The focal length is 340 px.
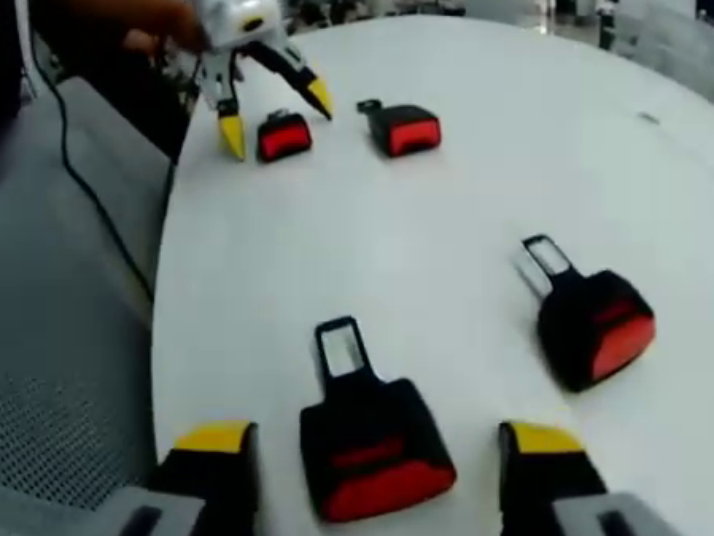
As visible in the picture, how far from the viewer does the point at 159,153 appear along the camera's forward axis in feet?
1.20

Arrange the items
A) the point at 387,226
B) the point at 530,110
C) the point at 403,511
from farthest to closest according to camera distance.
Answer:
the point at 530,110 > the point at 387,226 > the point at 403,511

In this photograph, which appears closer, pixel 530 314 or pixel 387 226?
pixel 530 314

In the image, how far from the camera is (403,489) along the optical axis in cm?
9.1

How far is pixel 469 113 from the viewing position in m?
0.33

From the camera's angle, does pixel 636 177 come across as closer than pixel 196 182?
Yes

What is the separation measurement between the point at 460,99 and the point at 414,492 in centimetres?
41.1

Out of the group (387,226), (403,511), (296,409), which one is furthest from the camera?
(387,226)

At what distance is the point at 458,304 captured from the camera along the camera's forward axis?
165mm

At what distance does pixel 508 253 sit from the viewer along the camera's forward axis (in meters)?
0.18

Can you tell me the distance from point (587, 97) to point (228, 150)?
1.688 ft

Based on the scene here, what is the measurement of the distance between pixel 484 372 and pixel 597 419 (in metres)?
0.06

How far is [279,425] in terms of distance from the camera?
0.13 metres

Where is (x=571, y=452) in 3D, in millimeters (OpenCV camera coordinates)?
(60, 51, 69)

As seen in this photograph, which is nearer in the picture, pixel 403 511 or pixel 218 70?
pixel 403 511

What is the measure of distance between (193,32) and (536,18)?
19.406 ft

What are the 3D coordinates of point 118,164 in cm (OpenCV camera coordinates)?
(-24.1, -10.6, 26.5)

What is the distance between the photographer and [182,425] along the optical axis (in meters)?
0.14

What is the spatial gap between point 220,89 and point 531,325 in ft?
1.14

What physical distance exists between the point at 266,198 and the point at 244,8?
19.6cm

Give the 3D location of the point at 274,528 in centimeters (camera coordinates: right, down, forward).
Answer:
(-3.4, 10.3, 10.1)

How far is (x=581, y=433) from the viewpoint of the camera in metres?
0.11

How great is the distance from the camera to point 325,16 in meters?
3.92
